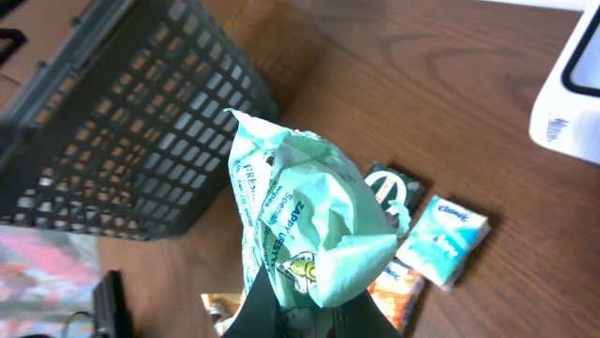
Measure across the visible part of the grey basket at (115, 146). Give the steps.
Actual span ≈ 35.7 cm
Edges: (40, 67), (213, 197)
Span in pixels = √((213 − 40)² + (197 − 67)²) = 216 px
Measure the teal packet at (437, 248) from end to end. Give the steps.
Actual span ≈ 7.2 cm
Edges: (421, 273), (464, 208)
Span in pixels = √((464 − 421)² + (273 − 208)²) = 78 px
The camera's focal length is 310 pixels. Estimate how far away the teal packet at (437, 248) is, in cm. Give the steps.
Depth = focal length × actual span / span in pixels = 310 × 7.2 / 78 = 28.6 cm
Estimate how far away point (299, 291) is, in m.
0.069
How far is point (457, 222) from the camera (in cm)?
27.7
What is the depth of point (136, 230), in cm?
47.6
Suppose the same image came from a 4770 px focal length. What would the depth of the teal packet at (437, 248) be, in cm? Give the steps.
Depth = focal length × actual span / span in pixels = 4770 × 7.2 / 78 = 440.3 cm
